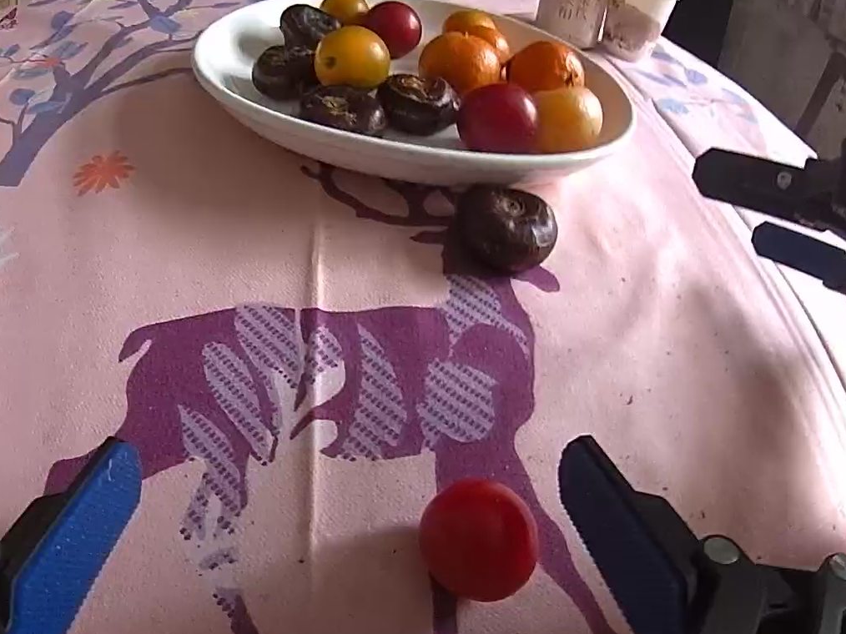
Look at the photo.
Input: If a sensor reports each object's distance from the lens in meters, which reading would be higher, the dark brown fruit at x=506, y=228 or the red fruit at x=478, y=532?
A. the red fruit
B. the dark brown fruit
Output: B
Input: If this photo were rotated 180 degrees, which would then sit nearer the bottom edge, the dark brown fruit at x=506, y=228 or the red fruit at x=478, y=532?
A. the red fruit
B. the dark brown fruit
Output: B
Input: Pick false or true: the dark brown fruit at x=506, y=228 is to the right of the yellow fruit at x=353, y=54.
A. true
B. false
Output: A
Input: If the image were rotated by four quarter turns, would the white plate at x=228, y=50 sit on the left or right?
A. right
B. left
Output: B
